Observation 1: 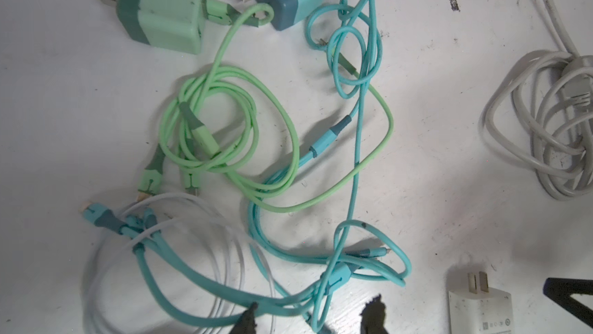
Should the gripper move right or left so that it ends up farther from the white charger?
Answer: left
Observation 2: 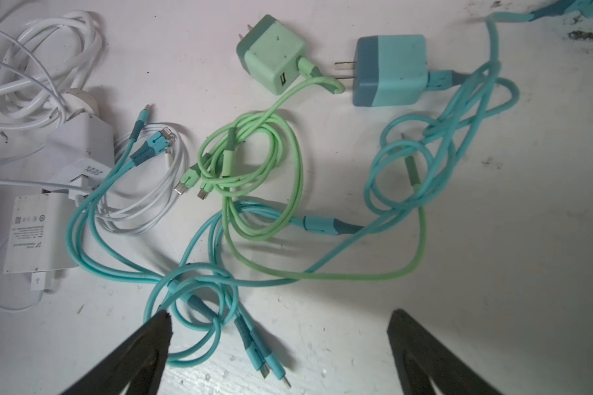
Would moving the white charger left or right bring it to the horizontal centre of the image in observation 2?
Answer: right
